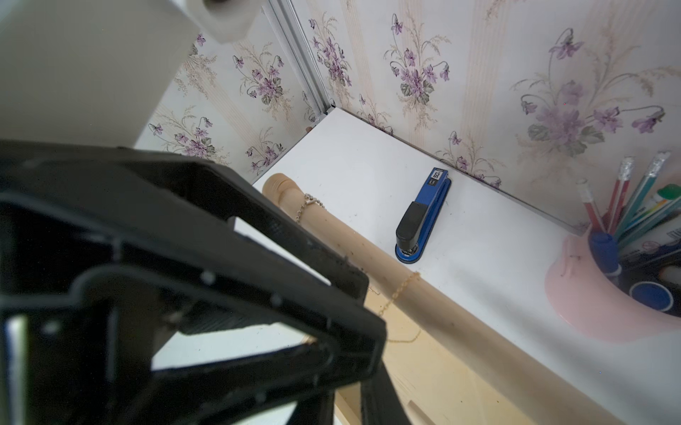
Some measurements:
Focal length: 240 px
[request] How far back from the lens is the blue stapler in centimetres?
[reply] 33.5
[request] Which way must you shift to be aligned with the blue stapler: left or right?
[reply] right
